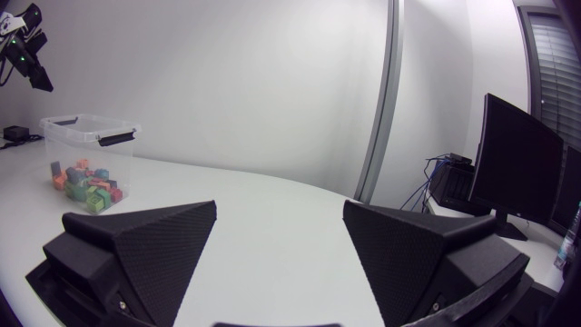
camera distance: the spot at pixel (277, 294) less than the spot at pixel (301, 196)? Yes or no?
Yes.
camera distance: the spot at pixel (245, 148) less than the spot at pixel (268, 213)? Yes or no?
No.
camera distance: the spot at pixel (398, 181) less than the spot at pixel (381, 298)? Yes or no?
No.
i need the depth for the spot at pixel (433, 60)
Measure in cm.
95.2
